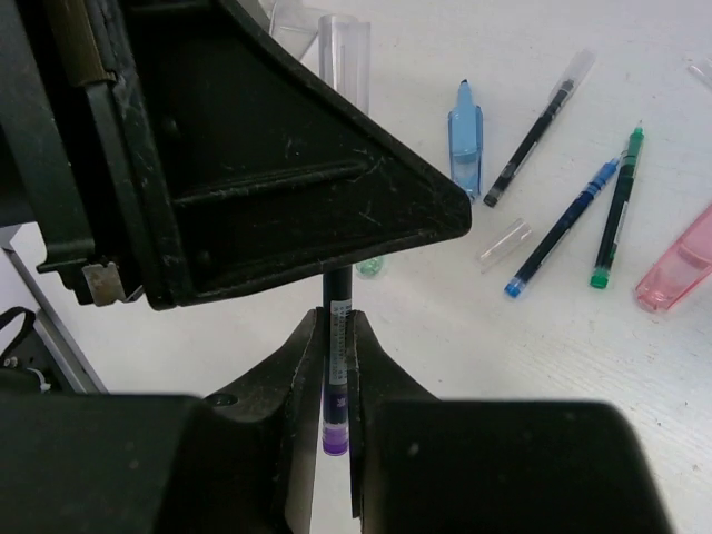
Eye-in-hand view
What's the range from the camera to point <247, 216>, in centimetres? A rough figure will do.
Maybe 11 cm.
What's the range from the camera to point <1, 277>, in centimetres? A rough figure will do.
Maybe 58 cm.
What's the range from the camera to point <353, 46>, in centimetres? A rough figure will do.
Maybe 13 cm.
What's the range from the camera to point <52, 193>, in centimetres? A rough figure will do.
Maybe 9 cm.
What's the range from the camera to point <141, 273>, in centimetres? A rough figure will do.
Maybe 10 cm.
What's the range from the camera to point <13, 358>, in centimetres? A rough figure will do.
Maybe 49 cm.
